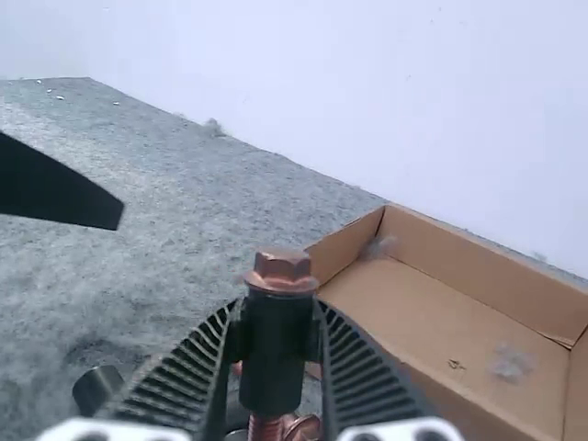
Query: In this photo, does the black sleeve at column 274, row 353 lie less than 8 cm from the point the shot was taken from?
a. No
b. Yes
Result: a
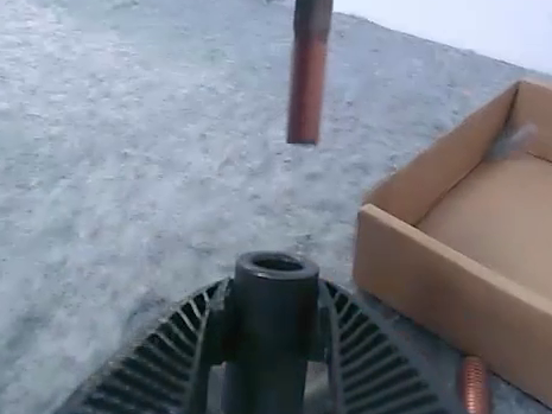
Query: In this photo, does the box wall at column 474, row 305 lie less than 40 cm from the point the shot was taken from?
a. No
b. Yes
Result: b
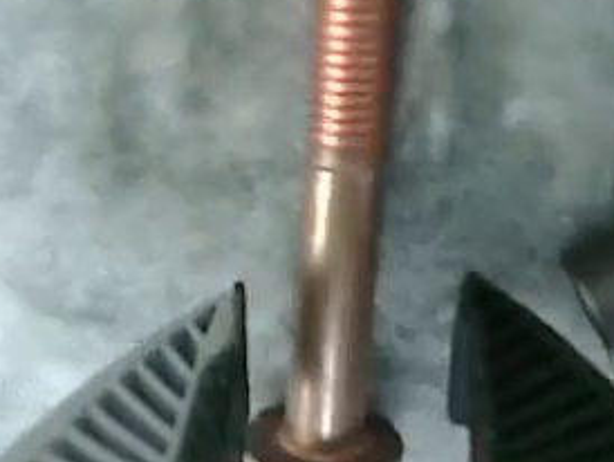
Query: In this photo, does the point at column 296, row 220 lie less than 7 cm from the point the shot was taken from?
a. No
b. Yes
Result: a
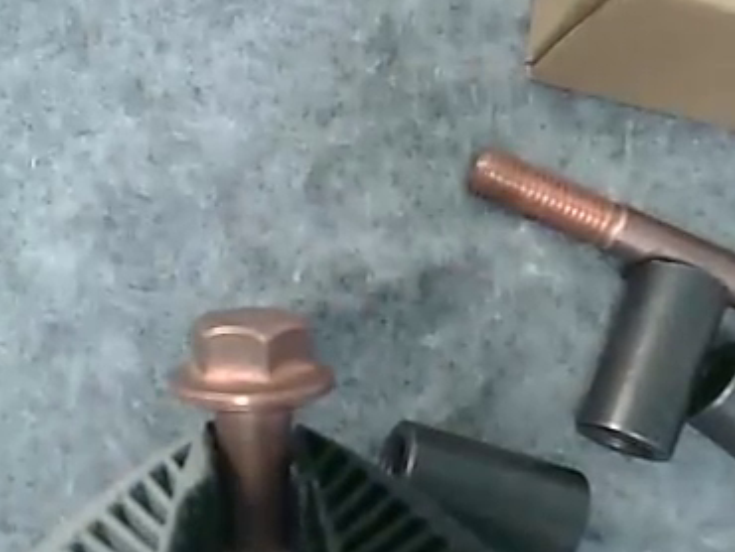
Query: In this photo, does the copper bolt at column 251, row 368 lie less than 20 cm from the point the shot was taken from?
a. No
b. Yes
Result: b
